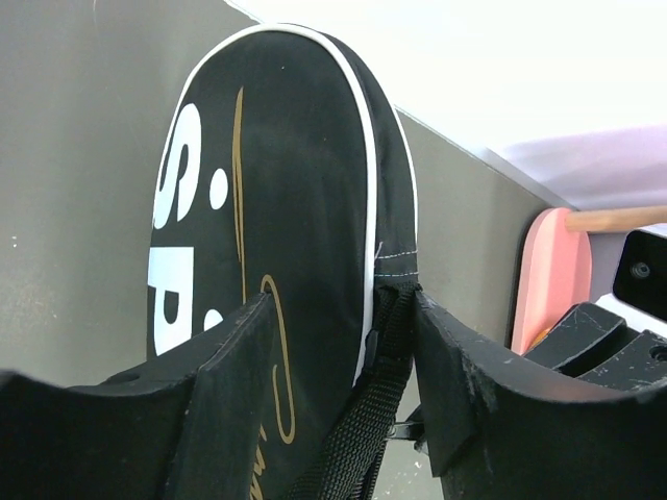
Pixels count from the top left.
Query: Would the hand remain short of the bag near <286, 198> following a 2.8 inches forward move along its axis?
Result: nope
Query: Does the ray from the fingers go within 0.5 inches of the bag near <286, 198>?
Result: nope
